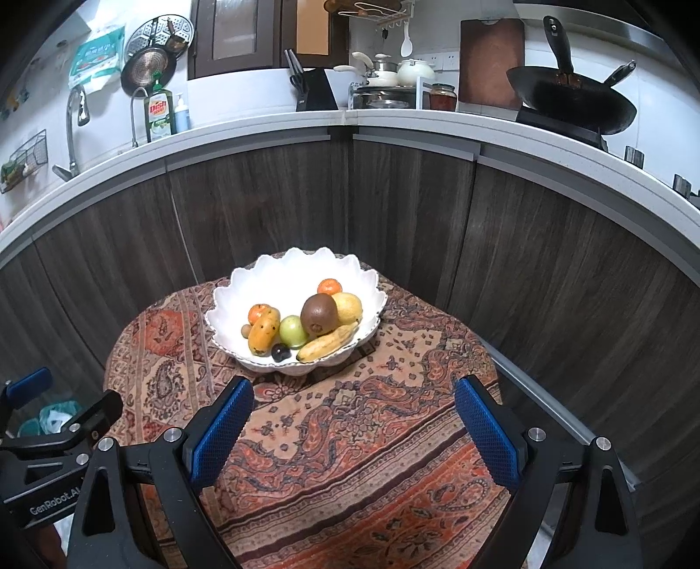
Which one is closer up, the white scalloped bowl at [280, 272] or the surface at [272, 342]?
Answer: the surface at [272, 342]
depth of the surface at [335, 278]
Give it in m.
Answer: 0.507 m
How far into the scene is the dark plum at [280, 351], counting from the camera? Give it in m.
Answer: 0.375 m
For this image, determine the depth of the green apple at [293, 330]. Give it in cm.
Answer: 38.7 cm
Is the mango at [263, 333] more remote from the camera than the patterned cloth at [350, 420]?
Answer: yep
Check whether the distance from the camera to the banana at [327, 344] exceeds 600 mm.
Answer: nope
